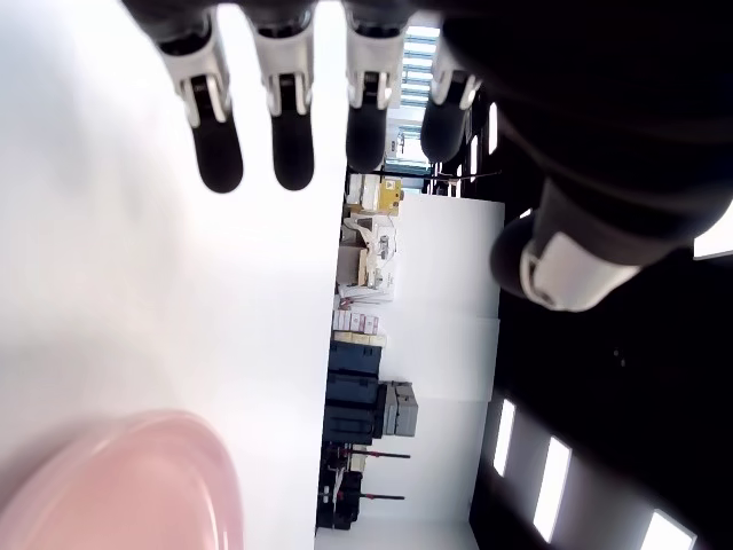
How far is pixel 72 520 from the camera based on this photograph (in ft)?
0.28

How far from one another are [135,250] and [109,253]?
14mm

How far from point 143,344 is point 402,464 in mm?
4217

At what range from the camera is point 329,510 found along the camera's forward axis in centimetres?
358.5

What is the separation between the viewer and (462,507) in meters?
4.04

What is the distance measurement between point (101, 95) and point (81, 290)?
4.9 cm

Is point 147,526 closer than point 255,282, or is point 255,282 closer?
point 147,526

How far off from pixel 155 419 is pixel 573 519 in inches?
123.29

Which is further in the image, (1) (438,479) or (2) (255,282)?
(1) (438,479)

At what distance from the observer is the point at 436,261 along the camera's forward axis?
409.8 cm

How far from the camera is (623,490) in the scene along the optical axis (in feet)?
7.01

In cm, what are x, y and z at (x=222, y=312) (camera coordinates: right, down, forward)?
(-6.4, 1.3, 20.9)

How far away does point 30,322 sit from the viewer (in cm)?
8.3

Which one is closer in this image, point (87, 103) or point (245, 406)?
point (87, 103)

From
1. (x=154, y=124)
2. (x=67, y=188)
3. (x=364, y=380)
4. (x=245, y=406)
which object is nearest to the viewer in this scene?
(x=67, y=188)

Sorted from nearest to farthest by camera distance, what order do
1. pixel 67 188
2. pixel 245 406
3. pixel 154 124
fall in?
pixel 67 188 → pixel 154 124 → pixel 245 406

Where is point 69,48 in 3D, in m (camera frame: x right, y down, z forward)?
(-0.068, -0.054, 0.080)

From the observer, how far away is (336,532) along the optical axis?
3.68 m

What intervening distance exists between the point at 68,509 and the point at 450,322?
409.0 centimetres

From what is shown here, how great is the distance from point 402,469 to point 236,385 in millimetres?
4129

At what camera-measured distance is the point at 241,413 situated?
0.815 ft

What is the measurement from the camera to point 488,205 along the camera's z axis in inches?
162.53

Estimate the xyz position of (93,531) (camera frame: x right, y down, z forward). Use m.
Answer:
(-0.070, 0.064, 0.092)
